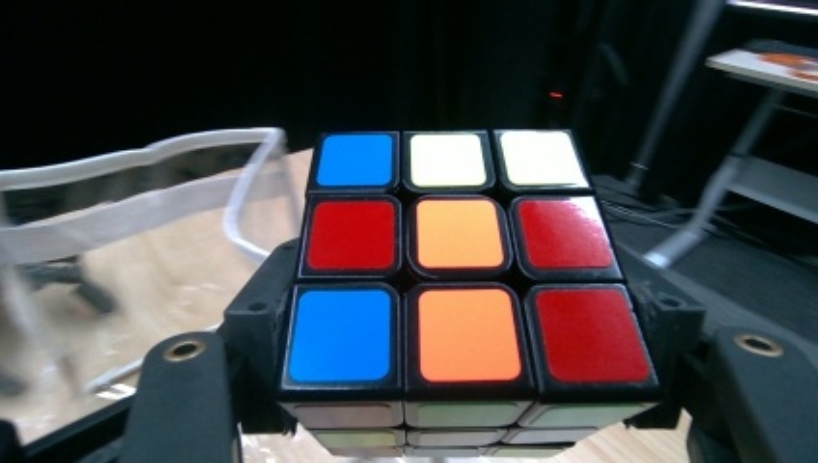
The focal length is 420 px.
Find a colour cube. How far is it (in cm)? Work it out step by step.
Pixel: (467, 352)
Edge pixels: (292, 293), (627, 293)
Size in pixels = 627 − 292 = 335 px
Actual size ≈ 5.7 cm
Distance from the camera = focal length × actual size ÷ size in pixels = 420 × 5.7 ÷ 335 = 7.1 cm
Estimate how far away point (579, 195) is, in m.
0.084
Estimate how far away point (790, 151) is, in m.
1.554
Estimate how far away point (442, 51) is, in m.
1.605
